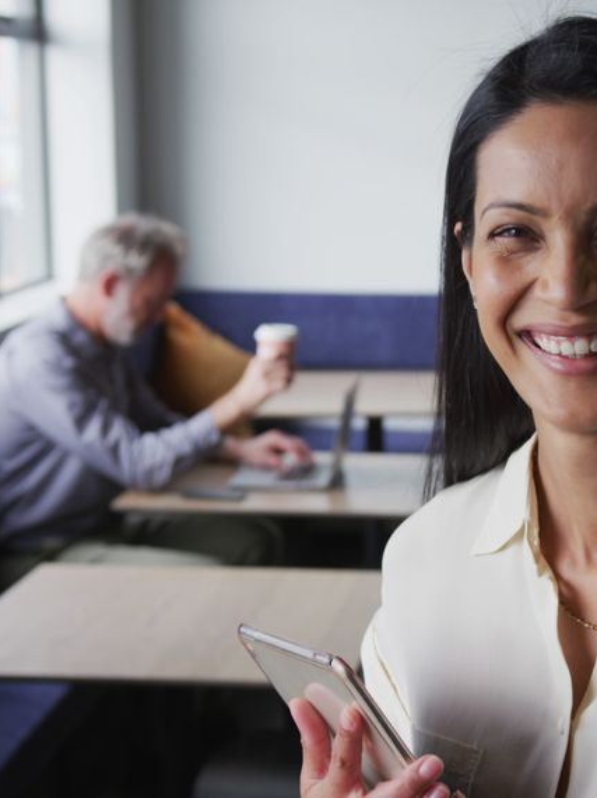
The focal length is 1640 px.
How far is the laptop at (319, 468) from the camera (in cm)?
400.4
